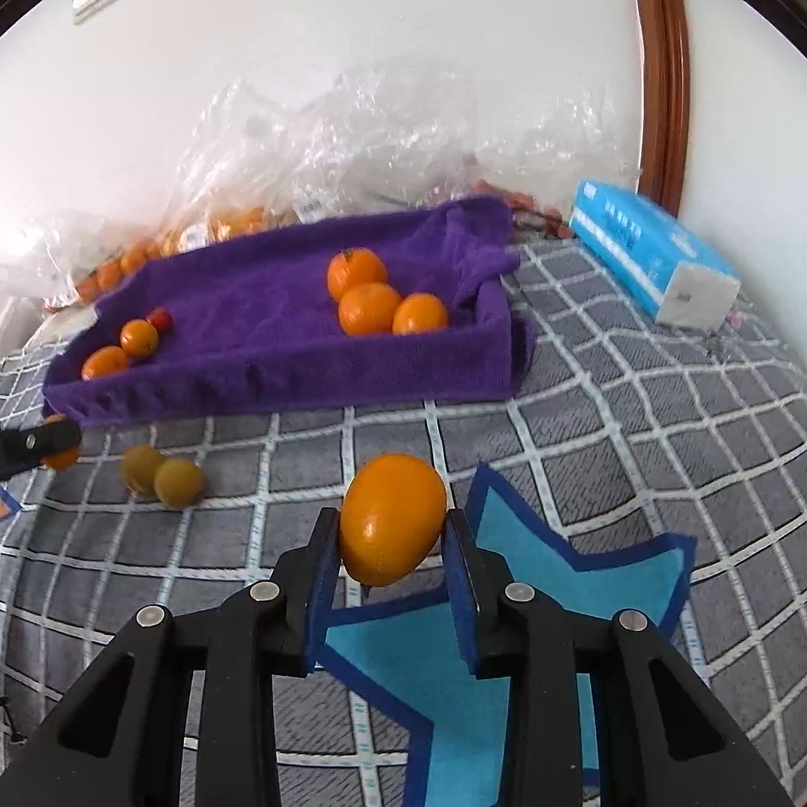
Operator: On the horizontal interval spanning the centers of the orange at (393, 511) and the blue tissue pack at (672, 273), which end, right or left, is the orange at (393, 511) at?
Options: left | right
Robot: left
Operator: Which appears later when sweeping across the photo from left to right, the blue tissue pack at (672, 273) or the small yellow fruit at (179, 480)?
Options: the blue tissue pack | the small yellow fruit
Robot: the blue tissue pack
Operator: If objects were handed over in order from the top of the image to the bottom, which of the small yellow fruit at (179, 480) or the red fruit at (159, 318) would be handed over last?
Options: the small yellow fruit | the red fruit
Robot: the small yellow fruit
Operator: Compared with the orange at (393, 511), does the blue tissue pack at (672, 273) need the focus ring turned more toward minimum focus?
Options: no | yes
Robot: no
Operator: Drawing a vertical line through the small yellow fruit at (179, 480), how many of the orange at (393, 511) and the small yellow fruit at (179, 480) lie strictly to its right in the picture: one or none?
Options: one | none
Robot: one
